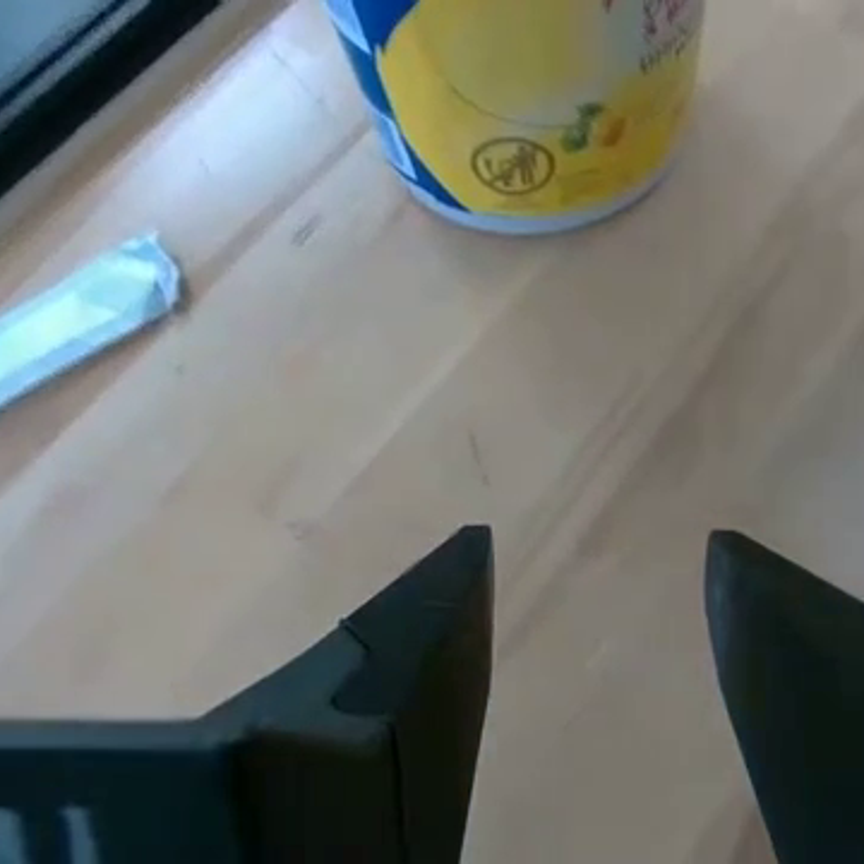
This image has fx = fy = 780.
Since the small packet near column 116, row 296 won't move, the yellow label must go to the left in the image to meet it.
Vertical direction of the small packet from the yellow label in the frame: down
